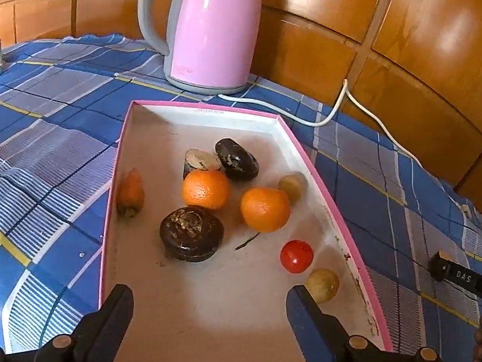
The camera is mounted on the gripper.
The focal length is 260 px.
If the red tomato located at 295,254 stays put and the pink kettle is nudged so they touch, which way is the pink kettle nudged, right or left, as the camera sees it?
Right
If a cord tied at the lens exactly reached the pink kettle, would it be too short for the red tomato located at 295,254?
No
If the arm was aimed at the red tomato located at 295,254 but stopped at the pink kettle, on which side of its target did it miss, right or left?
Left
If depth keying removed only the more distant of the red tomato located at 295,254 and the pink kettle, would the pink kettle stay in the picture?
No
